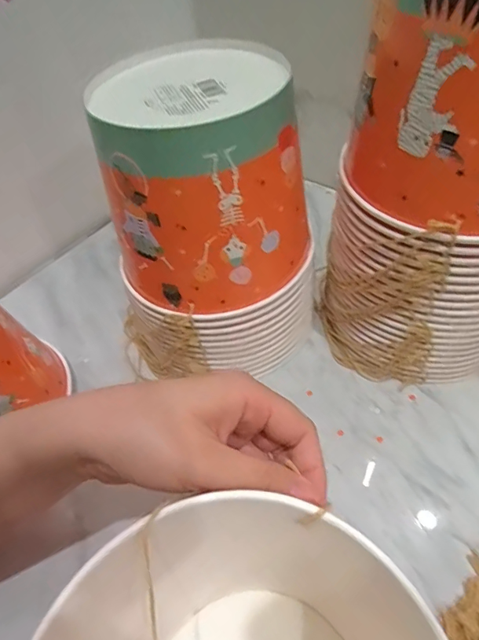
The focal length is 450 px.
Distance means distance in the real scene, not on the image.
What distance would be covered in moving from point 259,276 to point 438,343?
147 millimetres

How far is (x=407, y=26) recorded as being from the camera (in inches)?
8.86

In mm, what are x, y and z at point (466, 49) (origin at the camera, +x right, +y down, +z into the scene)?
(106, -126, 210)

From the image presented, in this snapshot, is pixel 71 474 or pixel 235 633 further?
pixel 235 633

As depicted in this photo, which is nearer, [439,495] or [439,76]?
[439,76]

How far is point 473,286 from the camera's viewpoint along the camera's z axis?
29.6cm

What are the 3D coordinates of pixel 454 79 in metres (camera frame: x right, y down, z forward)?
(0.104, -0.117, 0.220)

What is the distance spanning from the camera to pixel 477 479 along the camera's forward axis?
1.080ft

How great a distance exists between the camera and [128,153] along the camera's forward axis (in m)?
0.261

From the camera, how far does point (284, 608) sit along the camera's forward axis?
276 mm

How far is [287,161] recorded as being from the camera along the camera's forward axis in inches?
11.34

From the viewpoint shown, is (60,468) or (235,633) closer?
(60,468)

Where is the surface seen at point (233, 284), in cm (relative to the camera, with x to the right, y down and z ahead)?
(-0.4, -2.5, 31.4)

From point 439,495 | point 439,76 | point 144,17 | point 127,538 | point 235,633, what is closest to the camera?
point 127,538

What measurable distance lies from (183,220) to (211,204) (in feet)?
0.069

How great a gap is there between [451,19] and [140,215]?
7.57 inches

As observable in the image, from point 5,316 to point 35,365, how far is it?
0.045 m

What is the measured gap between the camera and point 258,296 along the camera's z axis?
33.2 centimetres

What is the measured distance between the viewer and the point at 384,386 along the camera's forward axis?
381 mm

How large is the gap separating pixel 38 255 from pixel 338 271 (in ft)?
1.273

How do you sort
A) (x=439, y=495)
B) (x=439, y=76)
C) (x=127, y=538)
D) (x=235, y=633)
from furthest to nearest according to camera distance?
(x=439, y=495)
(x=235, y=633)
(x=439, y=76)
(x=127, y=538)

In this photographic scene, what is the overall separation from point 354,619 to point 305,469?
0.110 metres

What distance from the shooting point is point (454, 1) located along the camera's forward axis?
203mm
